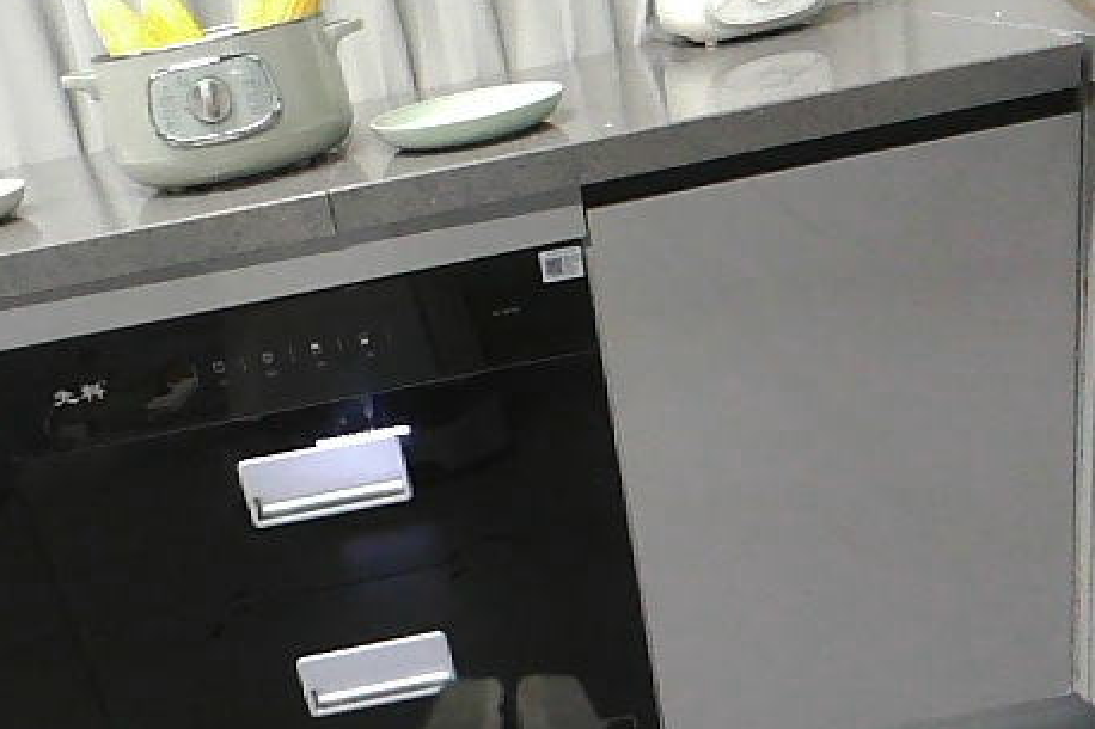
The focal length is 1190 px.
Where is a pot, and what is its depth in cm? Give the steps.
Location: (237, 101)
Endpoints: (106, 131), (344, 77)
Apparent size = √((344 − 106)² + (131 − 77)²) = 244 px
Physical size ≈ 23.9 cm
Depth = focal length × physical size ÷ apparent size = 1190 × 23.9 ÷ 244 = 116.6 cm
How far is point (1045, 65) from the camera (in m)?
1.054
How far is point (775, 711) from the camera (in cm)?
135.8
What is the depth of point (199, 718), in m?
1.312
